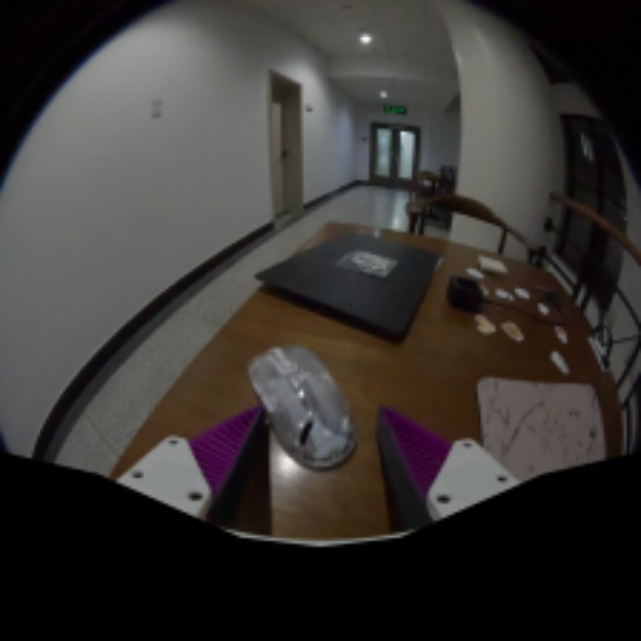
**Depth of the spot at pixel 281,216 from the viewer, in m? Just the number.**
3.401

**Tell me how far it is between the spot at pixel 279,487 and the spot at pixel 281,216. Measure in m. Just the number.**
3.673

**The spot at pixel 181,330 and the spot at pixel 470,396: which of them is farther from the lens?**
spot at pixel 181,330

